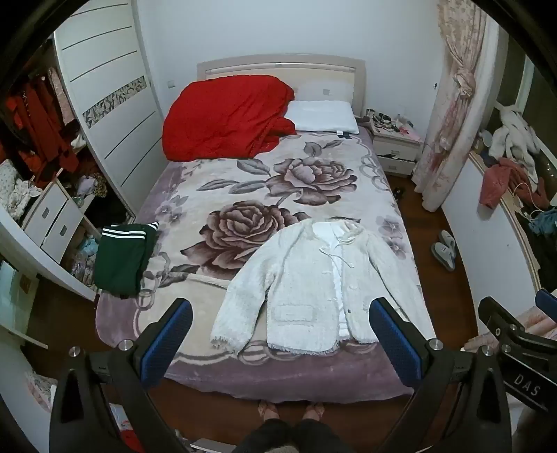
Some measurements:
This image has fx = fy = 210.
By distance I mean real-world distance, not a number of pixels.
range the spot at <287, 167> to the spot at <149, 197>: 834mm
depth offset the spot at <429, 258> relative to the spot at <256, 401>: 440mm
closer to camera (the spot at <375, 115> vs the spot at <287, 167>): the spot at <287, 167>
